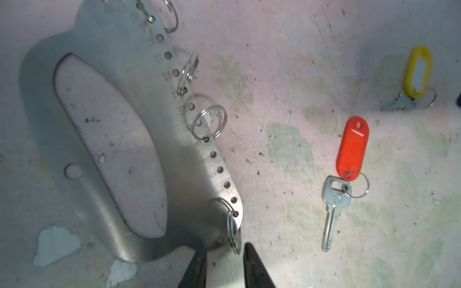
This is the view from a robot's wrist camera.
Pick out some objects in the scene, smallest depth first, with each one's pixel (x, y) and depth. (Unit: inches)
- metal plate with holes: [136, 55]; 3.6 in
- metal key ring: [187, 73]; 3.9 in
- metal key ring: [234, 237]; 4.1 in
- silver key: [336, 200]; 4.8 in
- red key tag: [351, 156]; 4.9 in
- silver key: [402, 101]; 5.5 in

